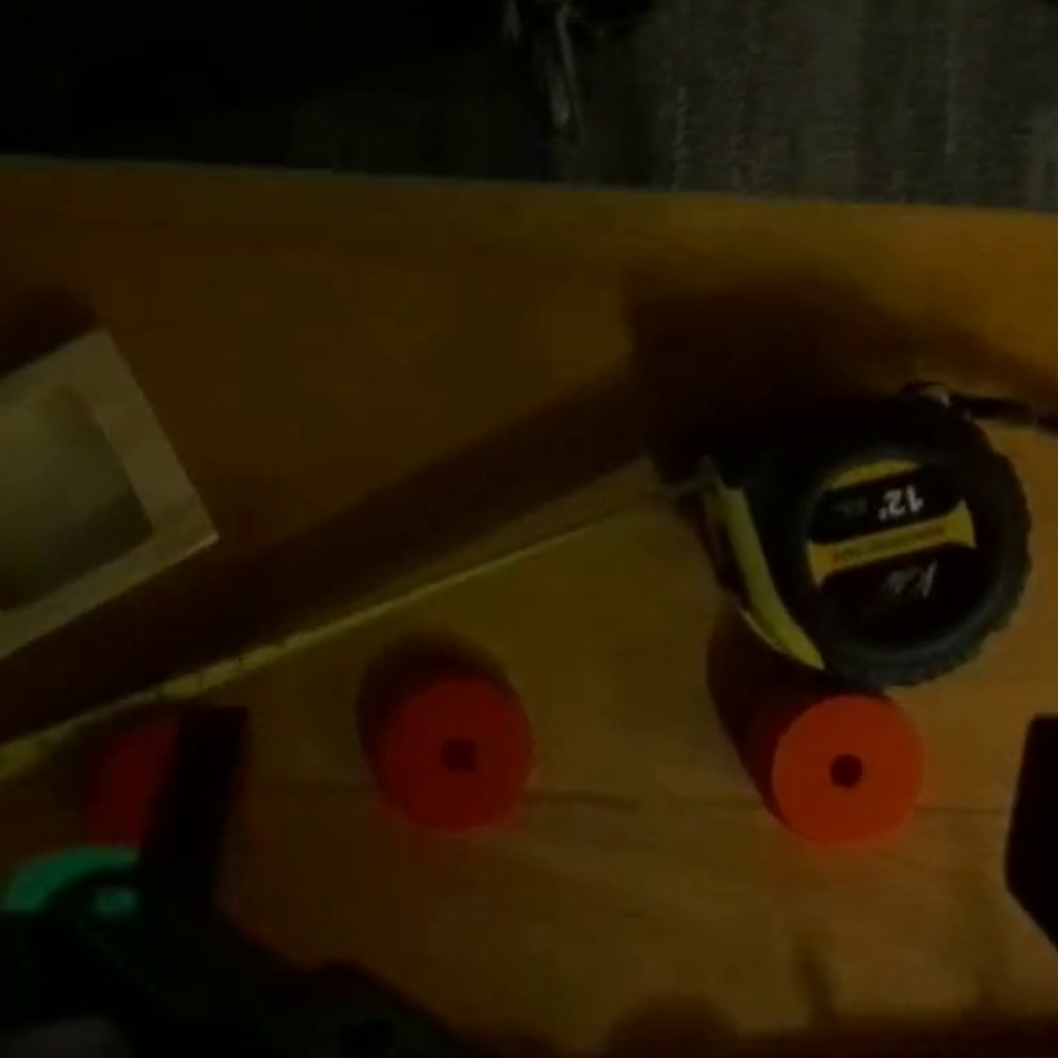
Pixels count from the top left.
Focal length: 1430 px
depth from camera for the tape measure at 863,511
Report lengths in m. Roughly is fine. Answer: Estimated at 0.31 m.
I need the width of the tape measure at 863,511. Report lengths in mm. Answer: Roughly 63 mm.
